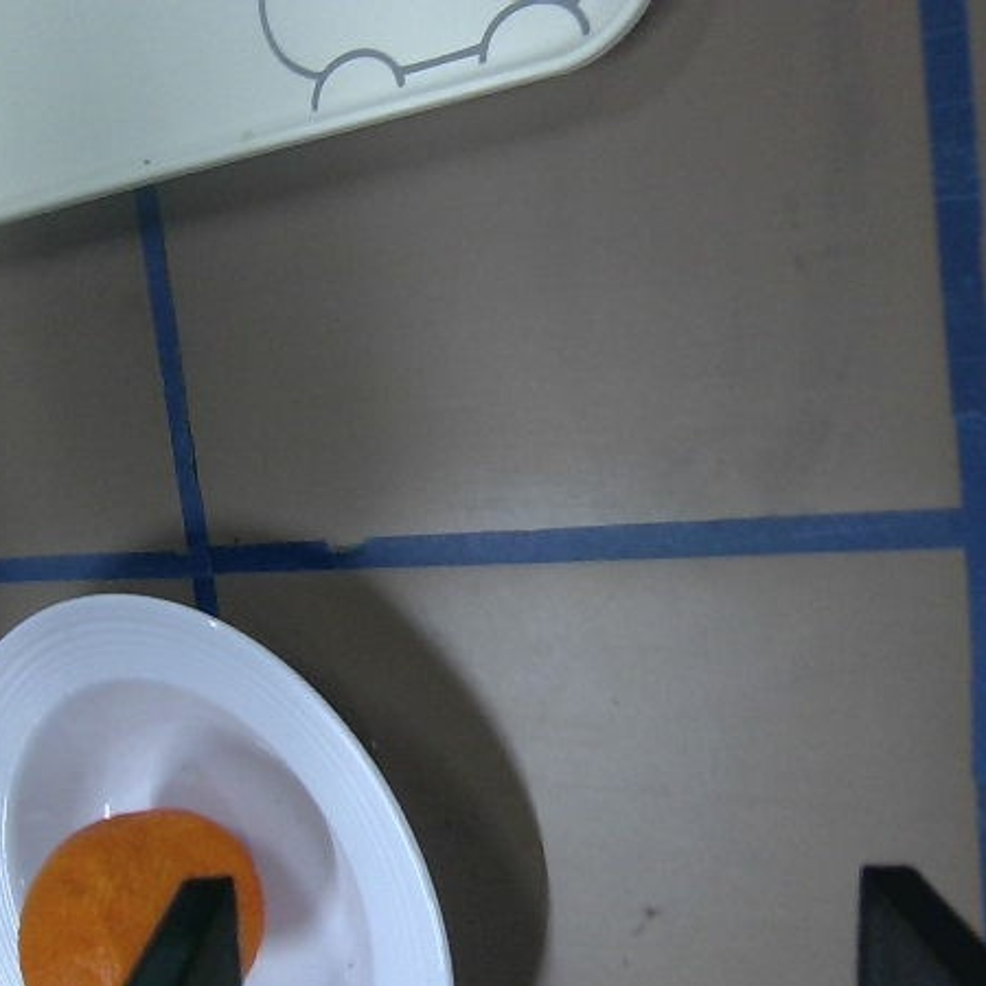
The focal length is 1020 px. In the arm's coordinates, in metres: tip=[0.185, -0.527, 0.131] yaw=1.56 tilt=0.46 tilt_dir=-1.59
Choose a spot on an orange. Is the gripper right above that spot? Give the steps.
Orange: at (104, 888)
Spot straight below the gripper: (730, 684)
Gap right in the image ≈ -0.177 m
Gap up in the image ≈ -0.067 m
Image right, in the arm's axes = (cos(yaw), sin(yaw)) = (cos(1.56), sin(1.56)) = (0.011, 1.000)
Image up, in the arm's axes = (-sin(yaw), cos(yaw)) = (-1.000, 0.011)
Move = gap right * image right + gap up * image up = -0.177 * (0.011, 1.000) + (-0.067) * (-1.000, 0.011) = (0.065, -0.178) m
Target = tip + move = (0.185, -0.527) + (0.065, -0.178) = (0.250, -0.705) m
Distance to move = sqrt(0.065^2 + (-0.178)^2) = 0.189 m
Lined up (within 0.02 m)? 0.189 >= 0.02, so no
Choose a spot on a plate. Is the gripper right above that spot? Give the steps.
Plate: at (119, 702)
Spot straight below the gripper: (730, 684)
Gap right in the image ≈ -0.205 m
Gap up in the image ≈ -0.020 m
Image right, in the arm's axes = (cos(yaw), sin(yaw)) = (cos(1.56), sin(1.56)) = (0.011, 1.000)
Image up, in the arm's axes = (-sin(yaw), cos(yaw)) = (-1.000, 0.011)
Move = gap right * image right + gap up * image up = -0.205 * (0.011, 1.000) + (-0.020) * (-1.000, 0.011) = (0.018, -0.205) m
Target = tip + move = (0.185, -0.527) + (0.018, -0.205) = (0.203, -0.732) m
Distance to move = sqrt(0.018^2 + (-0.205)^2) = 0.206 m
Lined up (within 0.02 m)? 0.206 >= 0.02, so no
